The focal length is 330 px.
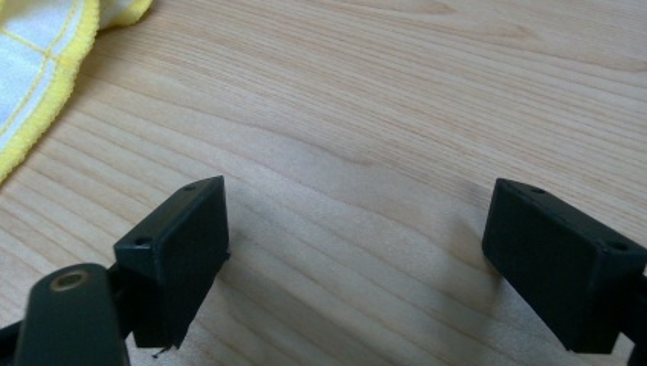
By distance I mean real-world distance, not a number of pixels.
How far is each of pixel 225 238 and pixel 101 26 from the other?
0.12 meters

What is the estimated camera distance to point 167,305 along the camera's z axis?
0.208 feet

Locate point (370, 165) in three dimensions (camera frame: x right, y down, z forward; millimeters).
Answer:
(16, -6, 114)

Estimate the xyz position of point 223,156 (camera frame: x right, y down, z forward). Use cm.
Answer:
(-3.5, -0.9, 11.6)

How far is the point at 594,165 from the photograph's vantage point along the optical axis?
4.46 inches

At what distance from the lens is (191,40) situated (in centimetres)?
14.5

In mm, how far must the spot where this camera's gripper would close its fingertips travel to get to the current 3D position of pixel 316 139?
26

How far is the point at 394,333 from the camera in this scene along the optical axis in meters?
0.09

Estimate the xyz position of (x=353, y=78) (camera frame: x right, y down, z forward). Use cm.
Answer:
(1.2, -4.2, 13.3)

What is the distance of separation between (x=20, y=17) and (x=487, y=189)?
18.1cm

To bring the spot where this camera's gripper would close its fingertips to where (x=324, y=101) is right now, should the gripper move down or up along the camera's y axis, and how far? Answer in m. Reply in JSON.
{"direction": "up", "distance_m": 0.038}

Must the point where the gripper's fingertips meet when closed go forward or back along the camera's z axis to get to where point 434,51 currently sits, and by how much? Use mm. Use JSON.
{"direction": "forward", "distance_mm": 28}

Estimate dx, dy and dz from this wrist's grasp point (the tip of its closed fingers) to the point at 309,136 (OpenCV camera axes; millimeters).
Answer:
(-14, -23, 8)

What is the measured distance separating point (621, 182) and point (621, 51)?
0.223ft

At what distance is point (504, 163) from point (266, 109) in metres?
0.09

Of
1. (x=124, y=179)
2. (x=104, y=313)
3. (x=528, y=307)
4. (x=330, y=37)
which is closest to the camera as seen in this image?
(x=104, y=313)

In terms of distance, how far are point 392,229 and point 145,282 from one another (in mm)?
69

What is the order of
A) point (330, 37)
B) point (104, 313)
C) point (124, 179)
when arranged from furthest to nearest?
point (330, 37), point (124, 179), point (104, 313)

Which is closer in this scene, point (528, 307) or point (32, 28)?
point (528, 307)

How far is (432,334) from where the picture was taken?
8.9 centimetres

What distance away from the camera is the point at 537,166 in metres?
0.11

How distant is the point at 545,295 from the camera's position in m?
0.07

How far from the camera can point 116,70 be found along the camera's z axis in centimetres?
13.7

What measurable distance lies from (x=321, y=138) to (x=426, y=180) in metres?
0.04

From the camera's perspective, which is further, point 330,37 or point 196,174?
point 330,37

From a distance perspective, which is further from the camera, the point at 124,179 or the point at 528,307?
the point at 124,179

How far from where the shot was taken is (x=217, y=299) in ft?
0.31
